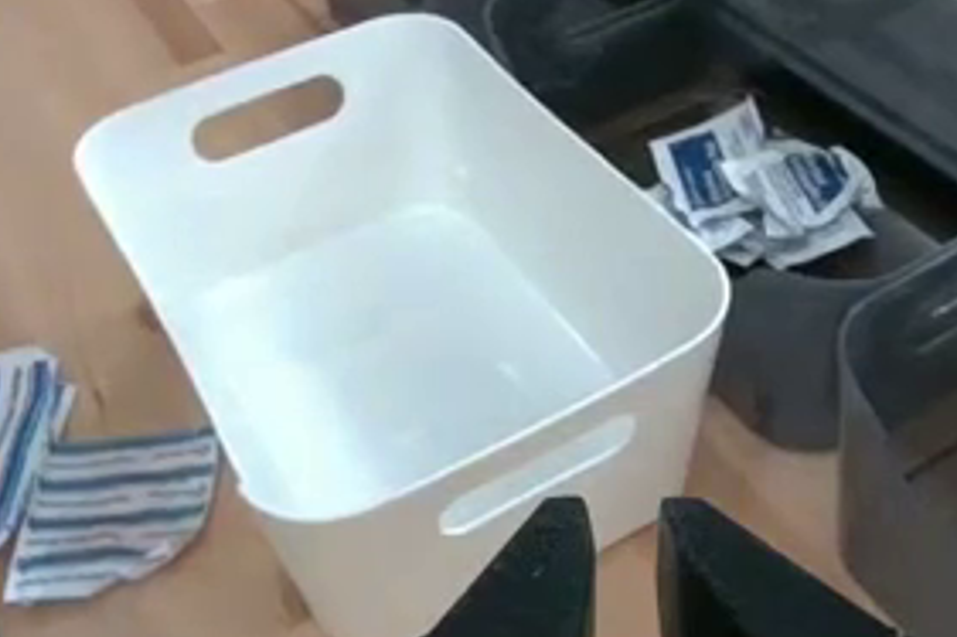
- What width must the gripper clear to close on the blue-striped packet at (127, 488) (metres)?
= 0.06
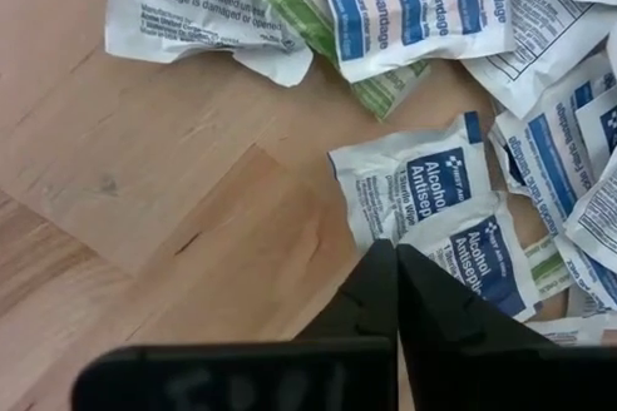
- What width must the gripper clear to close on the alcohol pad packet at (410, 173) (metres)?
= 0.03
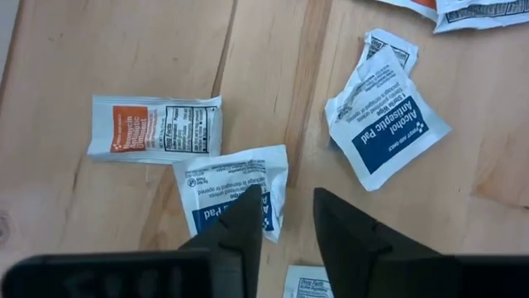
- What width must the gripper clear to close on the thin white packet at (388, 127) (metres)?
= 0.05
